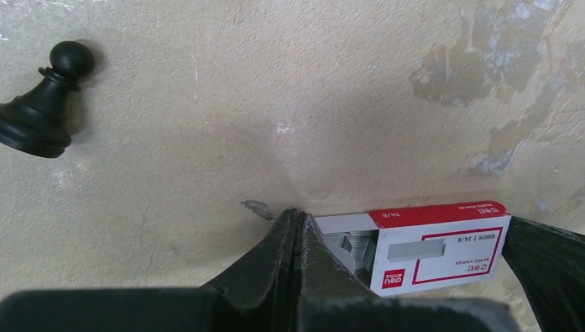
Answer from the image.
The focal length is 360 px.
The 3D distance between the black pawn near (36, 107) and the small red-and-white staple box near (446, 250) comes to 159 millimetres.
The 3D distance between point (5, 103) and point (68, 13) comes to 31 millimetres.
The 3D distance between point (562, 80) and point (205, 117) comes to 156 millimetres.
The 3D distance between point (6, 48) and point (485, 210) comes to 188 millimetres.
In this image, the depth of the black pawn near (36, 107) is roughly 104 millimetres.
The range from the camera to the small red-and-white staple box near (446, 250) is 157 millimetres.
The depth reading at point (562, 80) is 152 millimetres.
